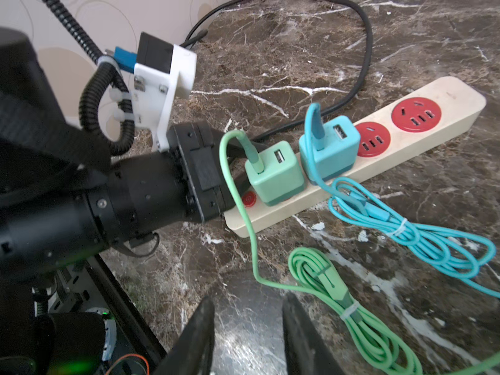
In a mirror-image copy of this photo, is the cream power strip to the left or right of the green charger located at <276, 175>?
Left

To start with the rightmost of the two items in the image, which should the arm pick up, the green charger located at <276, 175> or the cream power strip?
The cream power strip

